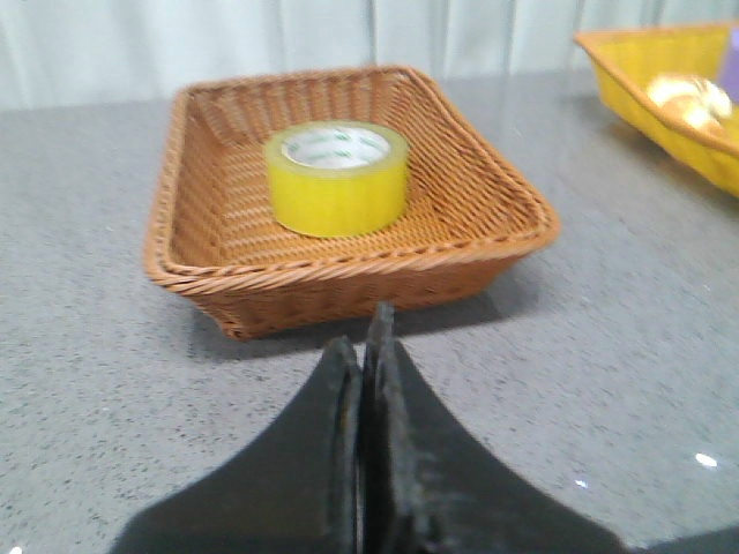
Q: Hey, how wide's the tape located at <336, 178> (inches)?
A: 4.1 inches
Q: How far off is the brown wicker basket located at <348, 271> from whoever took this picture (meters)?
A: 0.300 meters
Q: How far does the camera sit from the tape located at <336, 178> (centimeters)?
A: 39.3 centimeters
